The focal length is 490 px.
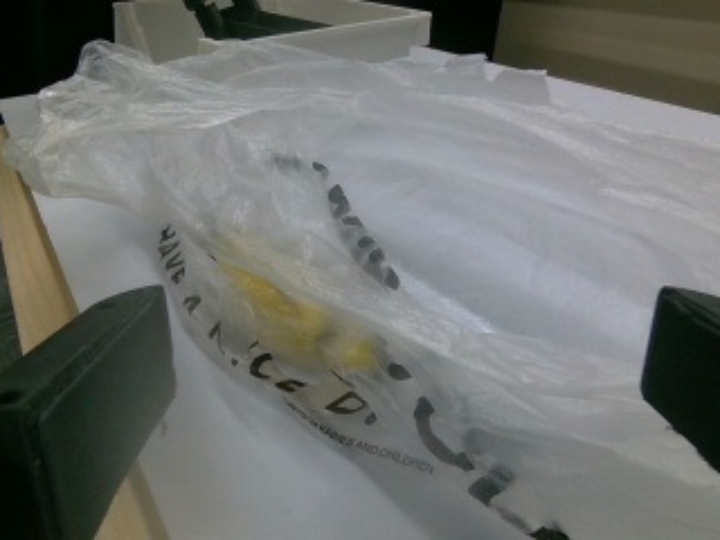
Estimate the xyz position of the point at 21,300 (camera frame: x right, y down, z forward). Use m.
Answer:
(-0.178, 0.016, 0.256)

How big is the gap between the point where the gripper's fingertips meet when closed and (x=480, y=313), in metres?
0.123

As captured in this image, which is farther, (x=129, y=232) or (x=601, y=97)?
(x=601, y=97)

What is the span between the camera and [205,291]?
0.207 metres

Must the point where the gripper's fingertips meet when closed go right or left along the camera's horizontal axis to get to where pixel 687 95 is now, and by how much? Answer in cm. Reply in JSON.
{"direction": "right", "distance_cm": 89.1}

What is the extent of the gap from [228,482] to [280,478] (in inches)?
0.64

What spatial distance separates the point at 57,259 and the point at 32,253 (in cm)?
3.8

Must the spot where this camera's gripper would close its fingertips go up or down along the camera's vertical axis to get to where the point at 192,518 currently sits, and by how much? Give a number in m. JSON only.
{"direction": "down", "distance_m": 0.068}

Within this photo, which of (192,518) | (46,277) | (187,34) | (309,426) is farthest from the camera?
(187,34)

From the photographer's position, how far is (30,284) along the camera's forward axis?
266 mm

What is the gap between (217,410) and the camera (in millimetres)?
180

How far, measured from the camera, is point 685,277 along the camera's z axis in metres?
0.233

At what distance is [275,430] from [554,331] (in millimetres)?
124

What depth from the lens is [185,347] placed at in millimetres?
207

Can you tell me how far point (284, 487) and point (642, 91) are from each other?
1.629 m

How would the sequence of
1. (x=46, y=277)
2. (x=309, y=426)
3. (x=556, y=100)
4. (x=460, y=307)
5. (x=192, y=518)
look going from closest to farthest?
(x=192, y=518), (x=309, y=426), (x=460, y=307), (x=46, y=277), (x=556, y=100)

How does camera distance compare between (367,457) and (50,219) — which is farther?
(50,219)

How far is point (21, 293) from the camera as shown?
0.260 metres

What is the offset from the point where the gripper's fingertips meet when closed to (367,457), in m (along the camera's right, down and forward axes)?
(-0.006, 0.056, 0.051)

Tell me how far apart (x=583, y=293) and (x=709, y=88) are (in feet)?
4.685

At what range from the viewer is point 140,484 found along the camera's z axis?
0.158m

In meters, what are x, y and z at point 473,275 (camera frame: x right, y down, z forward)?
(0.056, 0.003, 0.241)

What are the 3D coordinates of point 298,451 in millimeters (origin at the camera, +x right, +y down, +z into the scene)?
(-21, 61, 166)

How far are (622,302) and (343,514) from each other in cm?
15.9

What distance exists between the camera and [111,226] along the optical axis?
292 millimetres

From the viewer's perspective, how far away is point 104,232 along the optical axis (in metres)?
0.286

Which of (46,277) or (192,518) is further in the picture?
(46,277)
